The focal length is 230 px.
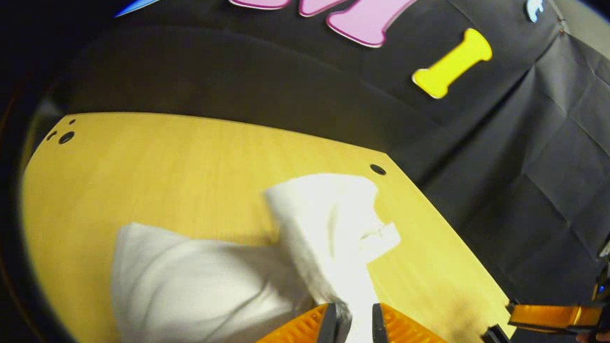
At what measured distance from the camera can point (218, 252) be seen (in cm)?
23.2

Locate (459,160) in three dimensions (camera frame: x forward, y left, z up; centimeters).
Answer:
(73.1, -59.3, 7.0)

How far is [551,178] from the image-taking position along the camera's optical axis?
0.462 metres

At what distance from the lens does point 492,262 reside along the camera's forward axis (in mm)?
604

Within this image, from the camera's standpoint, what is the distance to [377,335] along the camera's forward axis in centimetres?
8.0

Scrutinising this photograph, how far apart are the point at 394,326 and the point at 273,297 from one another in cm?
14.6

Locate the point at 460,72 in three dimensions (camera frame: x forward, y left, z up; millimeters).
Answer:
(508, -436, 373)

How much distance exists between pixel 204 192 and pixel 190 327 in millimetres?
232

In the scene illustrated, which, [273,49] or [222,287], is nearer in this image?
[222,287]

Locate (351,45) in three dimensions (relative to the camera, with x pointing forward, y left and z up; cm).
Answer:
(41.8, -7.8, 31.7)

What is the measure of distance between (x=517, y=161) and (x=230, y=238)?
0.980 m

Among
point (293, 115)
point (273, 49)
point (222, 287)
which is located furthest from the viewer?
point (293, 115)

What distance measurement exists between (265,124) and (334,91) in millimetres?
194

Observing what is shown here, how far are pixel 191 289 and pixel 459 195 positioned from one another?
938mm

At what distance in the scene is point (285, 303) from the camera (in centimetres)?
19.3

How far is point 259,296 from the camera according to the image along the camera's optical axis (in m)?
0.195

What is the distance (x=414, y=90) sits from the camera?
0.557 metres

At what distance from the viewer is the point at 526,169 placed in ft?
1.835

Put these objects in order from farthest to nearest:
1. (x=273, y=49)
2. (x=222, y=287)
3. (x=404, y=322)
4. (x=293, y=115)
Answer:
(x=293, y=115) > (x=273, y=49) > (x=222, y=287) > (x=404, y=322)

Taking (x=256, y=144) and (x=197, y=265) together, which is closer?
(x=197, y=265)

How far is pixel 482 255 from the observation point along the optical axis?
64.6 centimetres

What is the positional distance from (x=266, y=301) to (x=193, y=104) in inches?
18.42
